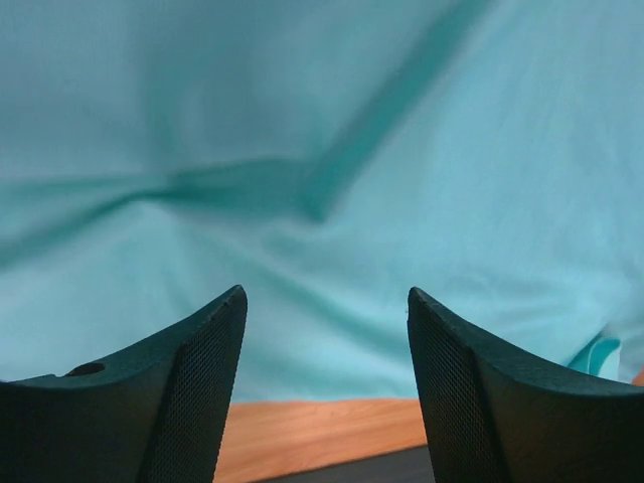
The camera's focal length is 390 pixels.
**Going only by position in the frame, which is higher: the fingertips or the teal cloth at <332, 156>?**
the teal cloth at <332, 156>

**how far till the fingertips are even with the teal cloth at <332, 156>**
68 millimetres

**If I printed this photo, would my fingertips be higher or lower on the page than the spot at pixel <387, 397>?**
higher

